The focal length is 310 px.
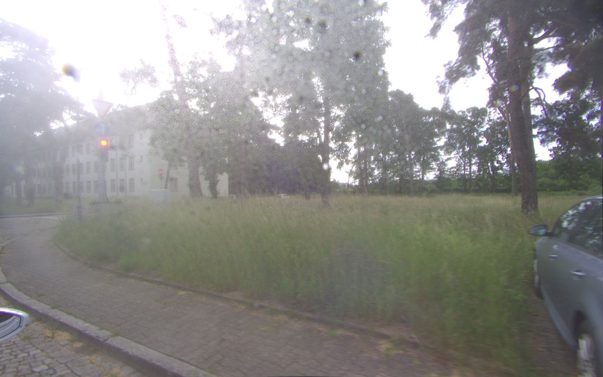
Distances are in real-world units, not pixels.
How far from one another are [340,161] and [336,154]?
1.19 meters

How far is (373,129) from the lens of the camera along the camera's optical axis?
19384 millimetres

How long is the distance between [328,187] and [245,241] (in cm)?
1564

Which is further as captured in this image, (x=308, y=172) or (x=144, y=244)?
(x=308, y=172)

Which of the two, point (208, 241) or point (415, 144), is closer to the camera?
point (208, 241)

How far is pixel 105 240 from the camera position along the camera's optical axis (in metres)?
6.94

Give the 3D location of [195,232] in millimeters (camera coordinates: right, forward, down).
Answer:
(-1944, 5623, 659)

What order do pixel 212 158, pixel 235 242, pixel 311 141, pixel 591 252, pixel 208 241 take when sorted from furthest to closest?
pixel 212 158, pixel 311 141, pixel 208 241, pixel 235 242, pixel 591 252

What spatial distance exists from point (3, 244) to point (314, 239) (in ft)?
33.1

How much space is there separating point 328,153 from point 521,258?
15.9 meters

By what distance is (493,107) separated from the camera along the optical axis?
19.3ft

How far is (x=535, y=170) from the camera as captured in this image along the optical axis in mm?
10320

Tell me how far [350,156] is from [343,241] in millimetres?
17005

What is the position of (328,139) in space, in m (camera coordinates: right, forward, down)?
(1.79, 20.43, -3.51)

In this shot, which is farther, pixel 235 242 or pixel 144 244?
pixel 144 244

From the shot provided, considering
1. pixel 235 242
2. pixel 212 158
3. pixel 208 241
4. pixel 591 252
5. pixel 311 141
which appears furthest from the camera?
pixel 212 158

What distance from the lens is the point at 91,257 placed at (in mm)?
6587

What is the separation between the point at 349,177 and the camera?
5149 centimetres

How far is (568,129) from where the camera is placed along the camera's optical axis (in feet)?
27.2

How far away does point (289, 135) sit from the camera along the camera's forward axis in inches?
879

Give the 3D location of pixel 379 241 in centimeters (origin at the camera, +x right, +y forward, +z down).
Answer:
(106, 419, 62)

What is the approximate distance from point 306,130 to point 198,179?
733 cm

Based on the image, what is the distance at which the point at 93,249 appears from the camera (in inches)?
250
